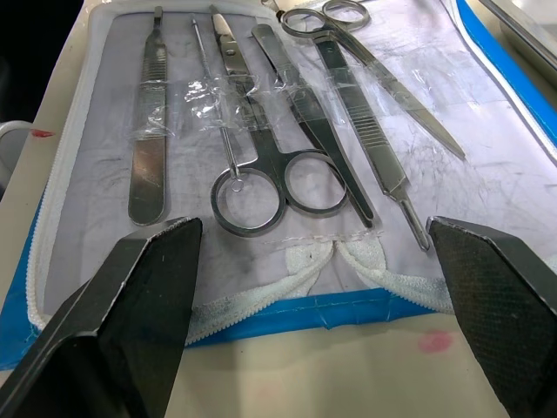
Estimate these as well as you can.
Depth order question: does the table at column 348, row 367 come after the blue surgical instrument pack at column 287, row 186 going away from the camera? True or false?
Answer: false
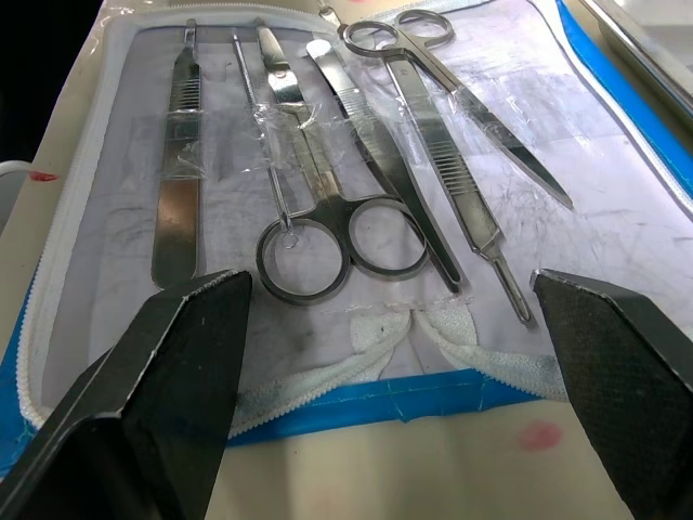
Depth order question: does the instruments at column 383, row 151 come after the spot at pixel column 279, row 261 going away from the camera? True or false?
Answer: true
